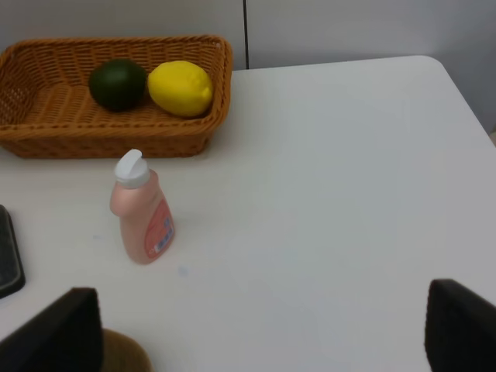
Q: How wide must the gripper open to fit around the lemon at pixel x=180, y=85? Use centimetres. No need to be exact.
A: 8
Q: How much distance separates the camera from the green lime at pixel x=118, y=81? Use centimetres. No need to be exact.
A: 59
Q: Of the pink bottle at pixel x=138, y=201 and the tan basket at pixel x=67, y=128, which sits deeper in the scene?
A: tan basket
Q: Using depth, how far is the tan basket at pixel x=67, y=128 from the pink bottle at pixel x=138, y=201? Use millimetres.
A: 155
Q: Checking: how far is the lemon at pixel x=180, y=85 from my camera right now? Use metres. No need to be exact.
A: 0.56
